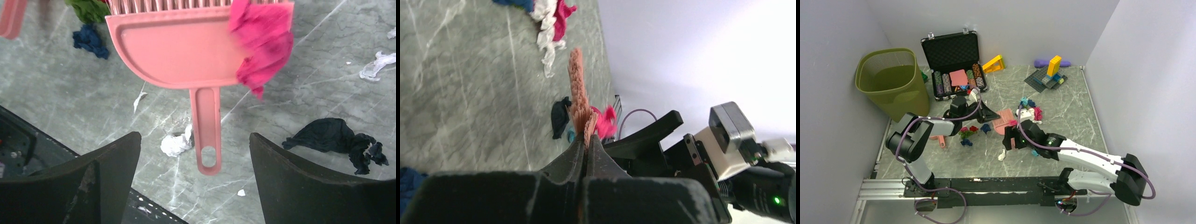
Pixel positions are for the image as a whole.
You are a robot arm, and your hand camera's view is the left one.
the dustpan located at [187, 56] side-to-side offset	0.004 m left
